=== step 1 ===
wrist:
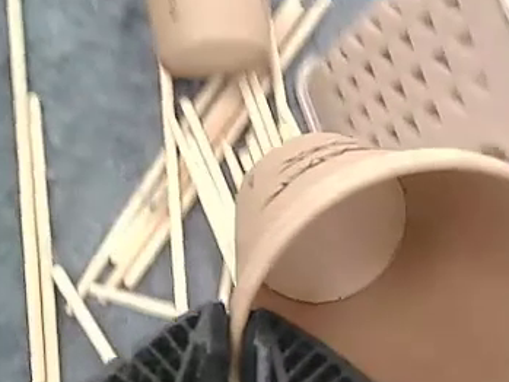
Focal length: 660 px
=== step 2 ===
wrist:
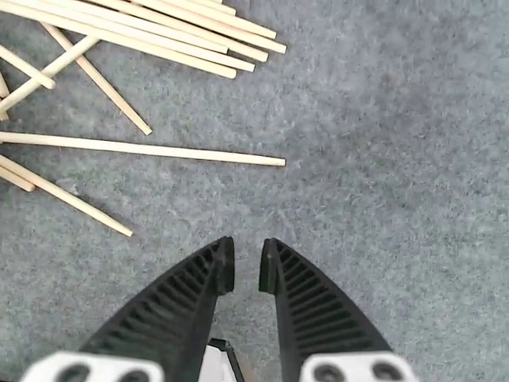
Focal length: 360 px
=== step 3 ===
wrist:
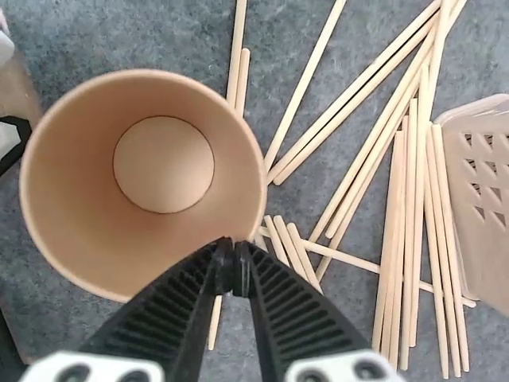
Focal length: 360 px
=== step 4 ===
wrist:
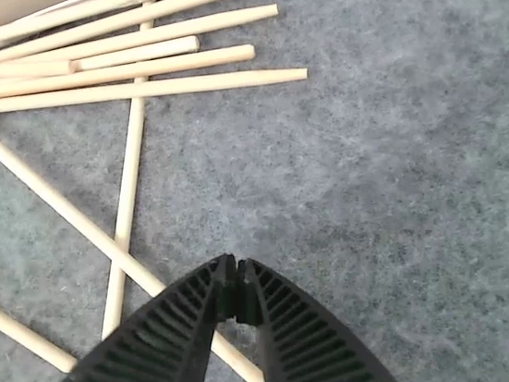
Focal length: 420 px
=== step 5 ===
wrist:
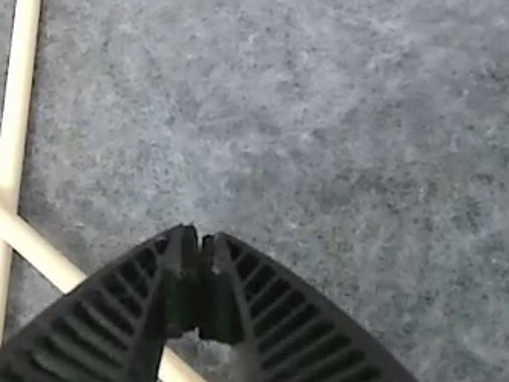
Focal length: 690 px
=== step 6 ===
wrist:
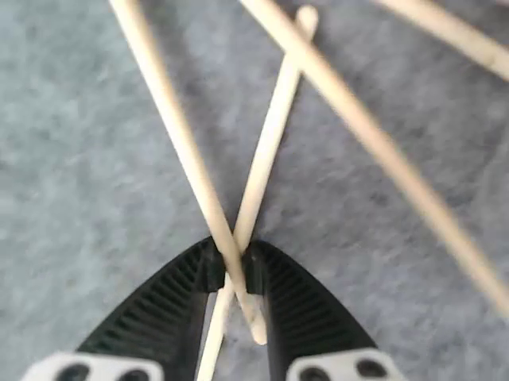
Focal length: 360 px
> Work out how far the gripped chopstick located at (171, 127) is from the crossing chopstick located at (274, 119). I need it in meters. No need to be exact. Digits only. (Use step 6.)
0.03
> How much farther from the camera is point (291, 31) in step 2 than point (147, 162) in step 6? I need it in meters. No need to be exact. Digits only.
0.12
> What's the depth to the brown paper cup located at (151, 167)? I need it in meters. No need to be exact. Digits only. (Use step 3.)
0.20
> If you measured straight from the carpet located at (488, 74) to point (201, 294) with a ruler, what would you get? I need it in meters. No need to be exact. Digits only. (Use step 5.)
0.08
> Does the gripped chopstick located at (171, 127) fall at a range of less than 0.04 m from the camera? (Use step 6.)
No.
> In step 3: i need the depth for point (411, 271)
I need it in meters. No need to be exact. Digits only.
0.25
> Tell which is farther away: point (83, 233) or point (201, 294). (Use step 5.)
point (83, 233)
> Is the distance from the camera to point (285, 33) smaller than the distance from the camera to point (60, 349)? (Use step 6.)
Yes.
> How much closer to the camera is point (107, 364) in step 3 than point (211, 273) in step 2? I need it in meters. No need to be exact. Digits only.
0.04
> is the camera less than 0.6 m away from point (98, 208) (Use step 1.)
Yes.
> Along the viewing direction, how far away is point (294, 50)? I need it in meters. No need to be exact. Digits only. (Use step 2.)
0.23
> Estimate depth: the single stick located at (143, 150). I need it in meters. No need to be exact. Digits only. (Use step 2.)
0.22
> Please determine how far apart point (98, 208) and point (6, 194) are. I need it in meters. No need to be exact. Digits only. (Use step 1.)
0.04
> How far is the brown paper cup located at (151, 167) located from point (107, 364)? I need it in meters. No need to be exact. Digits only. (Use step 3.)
0.14
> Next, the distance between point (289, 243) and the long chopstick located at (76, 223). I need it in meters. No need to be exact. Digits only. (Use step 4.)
0.08
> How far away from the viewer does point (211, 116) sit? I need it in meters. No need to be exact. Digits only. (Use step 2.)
0.23
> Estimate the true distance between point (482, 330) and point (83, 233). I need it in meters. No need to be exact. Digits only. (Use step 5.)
0.09
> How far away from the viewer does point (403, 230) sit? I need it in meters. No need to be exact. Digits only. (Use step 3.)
0.25
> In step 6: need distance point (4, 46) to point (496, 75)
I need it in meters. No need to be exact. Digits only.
0.13
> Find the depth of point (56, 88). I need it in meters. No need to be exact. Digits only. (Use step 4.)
0.18
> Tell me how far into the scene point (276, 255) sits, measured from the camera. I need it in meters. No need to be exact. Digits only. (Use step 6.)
0.11
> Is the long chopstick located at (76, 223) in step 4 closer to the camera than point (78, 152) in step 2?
Yes.
